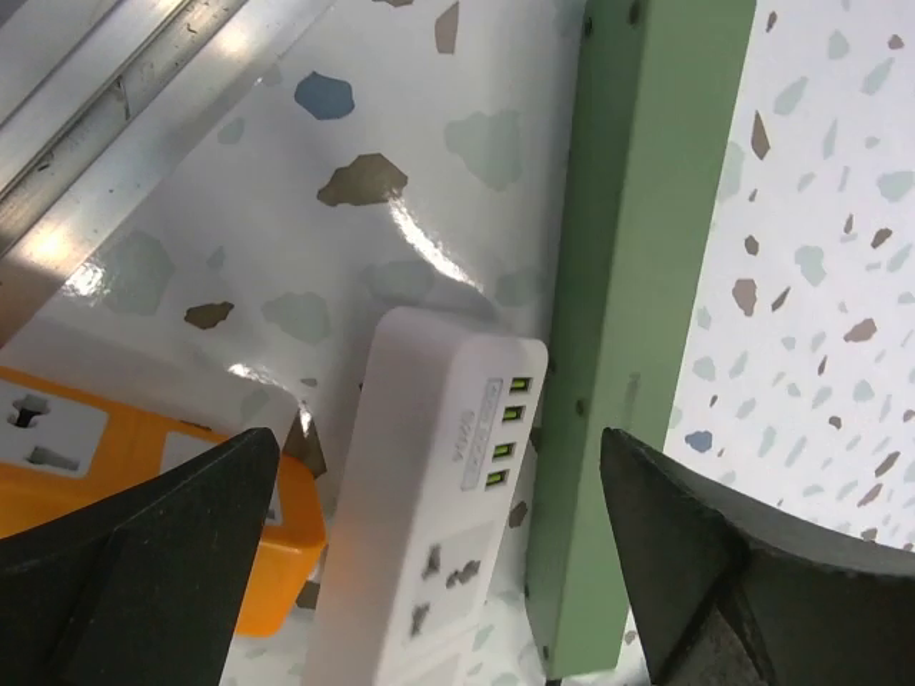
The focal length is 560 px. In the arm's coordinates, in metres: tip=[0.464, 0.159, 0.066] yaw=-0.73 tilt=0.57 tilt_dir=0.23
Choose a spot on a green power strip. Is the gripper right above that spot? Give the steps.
Green power strip: at (662, 60)
Going straight down, the gripper lands at: (434, 437)
Error right in the picture ≈ 0.070 m
Error up in the picture ≈ 0.095 m
Picture right, in the arm's axes = (cos(yaw), sin(yaw)) = (cos(-0.73), sin(-0.73)) = (0.745, -0.667)
Picture up, in the arm's axes = (-sin(yaw), cos(yaw)) = (0.667, 0.745)
Move = error right × picture right + error up × picture up = 0.070 × (0.745, -0.667) + 0.095 × (0.667, 0.745) = (0.116, 0.024) m
Goal = tip + move = (0.464, 0.159) + (0.116, 0.024) = (0.580, 0.183) m
Distance to move = √(0.116² + 0.024²) = 0.118 m
Lined up (within 0.02 m)? 0.118 ≥ 0.02, so no
